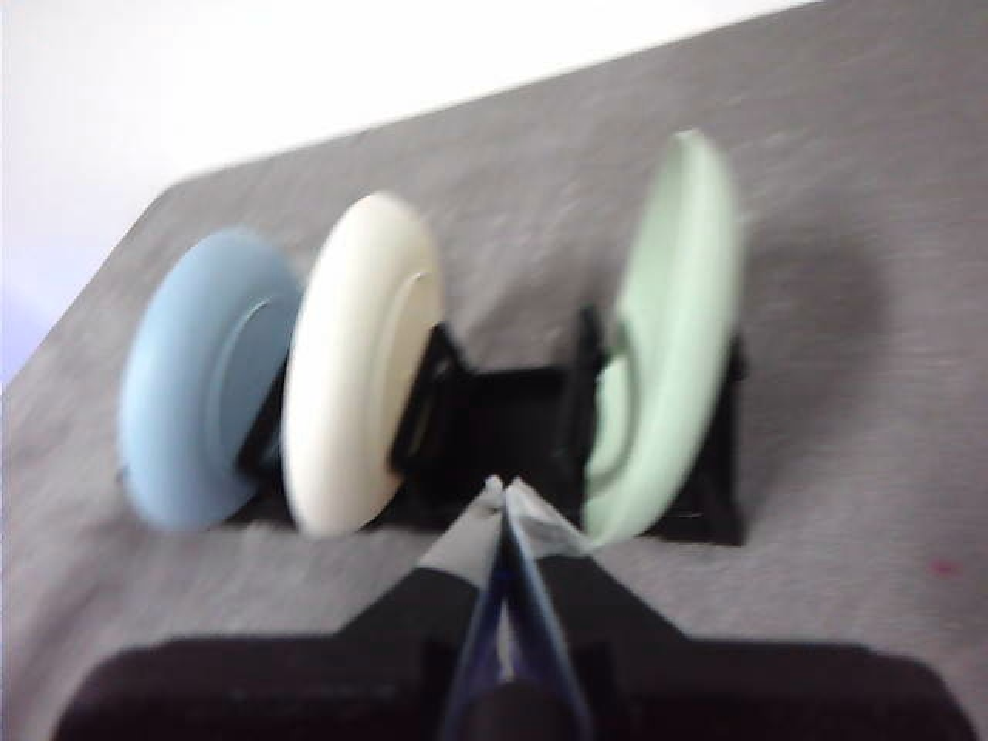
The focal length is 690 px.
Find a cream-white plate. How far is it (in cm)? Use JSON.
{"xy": [357, 357], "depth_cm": 32.3}
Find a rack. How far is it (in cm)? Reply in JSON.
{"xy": [516, 416], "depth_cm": 46.7}
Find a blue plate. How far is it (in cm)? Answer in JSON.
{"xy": [199, 371], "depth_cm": 39.8}
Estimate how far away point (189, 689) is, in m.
0.053
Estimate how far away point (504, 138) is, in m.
0.707
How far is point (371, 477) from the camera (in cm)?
36.3
